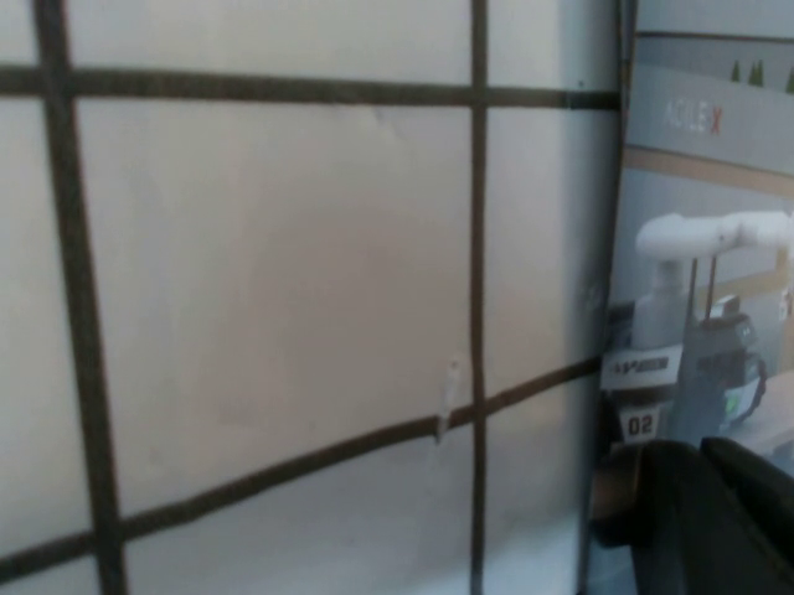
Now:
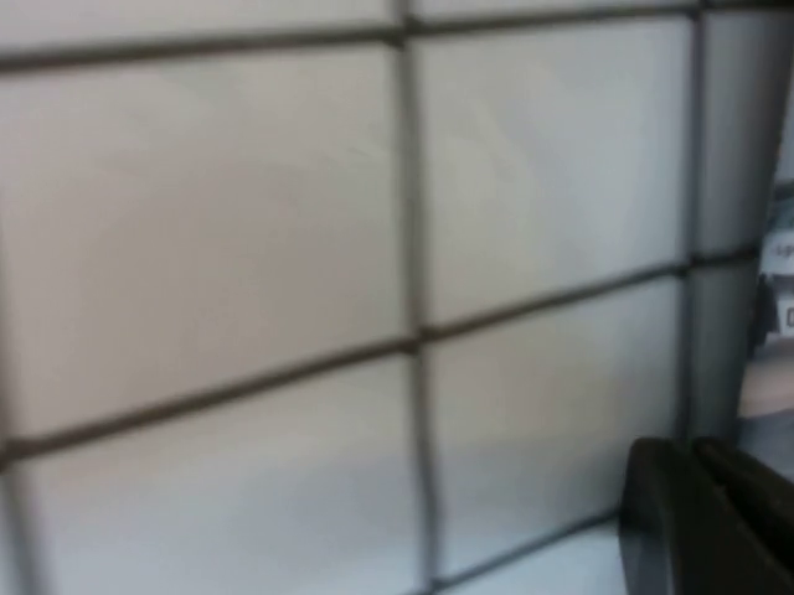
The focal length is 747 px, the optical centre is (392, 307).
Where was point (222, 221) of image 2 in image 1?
out of view
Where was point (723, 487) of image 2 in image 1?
on the gripper
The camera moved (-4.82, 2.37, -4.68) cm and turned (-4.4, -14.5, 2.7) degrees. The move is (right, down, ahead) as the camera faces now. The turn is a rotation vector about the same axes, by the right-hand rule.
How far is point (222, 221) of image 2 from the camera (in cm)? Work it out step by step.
Match in image 1: out of view, so can't triangulate
Depth ≈ 10.6 cm
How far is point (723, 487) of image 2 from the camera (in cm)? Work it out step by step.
Match in image 1: it moves with the camera, so can't triangulate
Depth ≈ 9.5 cm
